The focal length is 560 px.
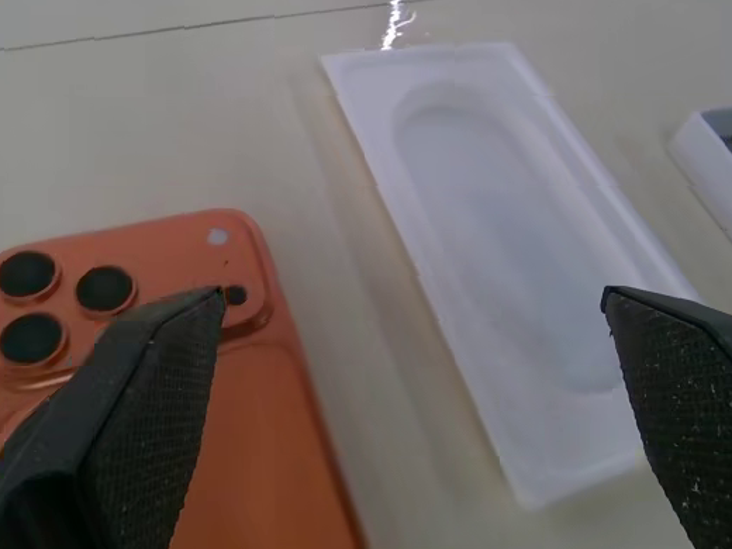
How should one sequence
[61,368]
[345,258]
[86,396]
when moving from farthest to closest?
[345,258] > [61,368] > [86,396]

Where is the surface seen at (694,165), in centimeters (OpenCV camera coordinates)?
(14.2, -4.7, 23.7)

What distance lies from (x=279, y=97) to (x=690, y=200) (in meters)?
0.174

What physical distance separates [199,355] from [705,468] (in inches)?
2.90

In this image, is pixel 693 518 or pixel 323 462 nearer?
pixel 693 518

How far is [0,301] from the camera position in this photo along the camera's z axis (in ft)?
0.465

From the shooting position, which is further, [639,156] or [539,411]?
[639,156]

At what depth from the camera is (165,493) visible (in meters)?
0.074

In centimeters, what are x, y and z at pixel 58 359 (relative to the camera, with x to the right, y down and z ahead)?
(-7.5, 2.1, 13.6)

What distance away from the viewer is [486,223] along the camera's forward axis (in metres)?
0.203

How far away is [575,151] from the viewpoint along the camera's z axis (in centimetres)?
23.2

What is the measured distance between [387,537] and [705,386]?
94mm

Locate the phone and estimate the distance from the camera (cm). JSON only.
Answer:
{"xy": [168, 480], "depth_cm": 7.4}

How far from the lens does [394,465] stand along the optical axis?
0.152m

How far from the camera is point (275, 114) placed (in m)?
0.224

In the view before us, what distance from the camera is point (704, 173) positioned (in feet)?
0.771

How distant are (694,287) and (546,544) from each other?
11.3 cm

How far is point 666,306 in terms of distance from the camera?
0.084 m
